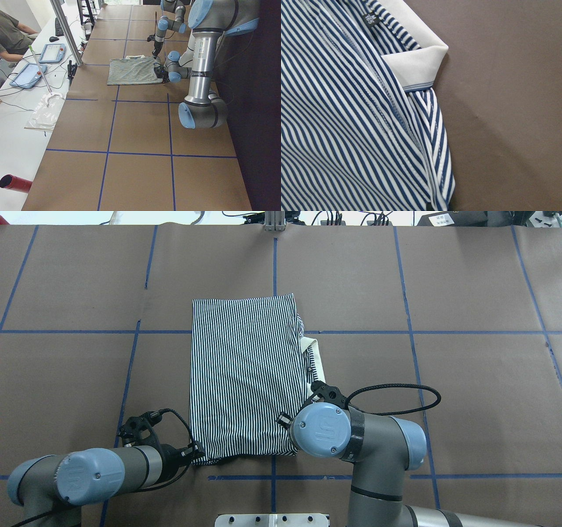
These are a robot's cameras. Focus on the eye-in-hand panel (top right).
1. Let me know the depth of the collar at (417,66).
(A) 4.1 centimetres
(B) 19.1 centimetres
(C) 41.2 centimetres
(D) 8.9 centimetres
(B) 19.1 centimetres
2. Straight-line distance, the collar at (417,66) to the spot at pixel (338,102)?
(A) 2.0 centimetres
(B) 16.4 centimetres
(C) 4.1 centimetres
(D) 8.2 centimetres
(D) 8.2 centimetres
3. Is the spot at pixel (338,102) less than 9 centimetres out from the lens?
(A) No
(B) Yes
(A) No
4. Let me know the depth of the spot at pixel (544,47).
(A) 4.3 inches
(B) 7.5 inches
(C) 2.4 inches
(B) 7.5 inches
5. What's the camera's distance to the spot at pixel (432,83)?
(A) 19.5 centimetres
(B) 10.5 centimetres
(A) 19.5 centimetres
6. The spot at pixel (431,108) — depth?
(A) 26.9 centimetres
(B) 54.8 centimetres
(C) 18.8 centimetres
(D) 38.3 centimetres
(C) 18.8 centimetres
